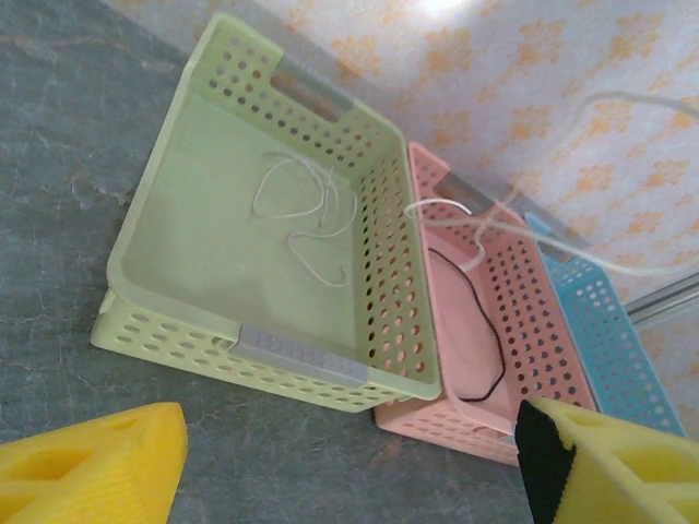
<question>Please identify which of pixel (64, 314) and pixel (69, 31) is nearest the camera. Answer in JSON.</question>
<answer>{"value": "pixel (64, 314)"}</answer>
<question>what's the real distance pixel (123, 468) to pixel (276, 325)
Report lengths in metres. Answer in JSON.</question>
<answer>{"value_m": 0.253}</answer>
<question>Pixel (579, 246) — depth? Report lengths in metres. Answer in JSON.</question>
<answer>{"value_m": 0.679}</answer>
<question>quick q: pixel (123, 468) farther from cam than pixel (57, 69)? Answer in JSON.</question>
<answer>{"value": false}</answer>
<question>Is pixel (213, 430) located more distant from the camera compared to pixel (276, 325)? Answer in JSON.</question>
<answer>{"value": false}</answer>
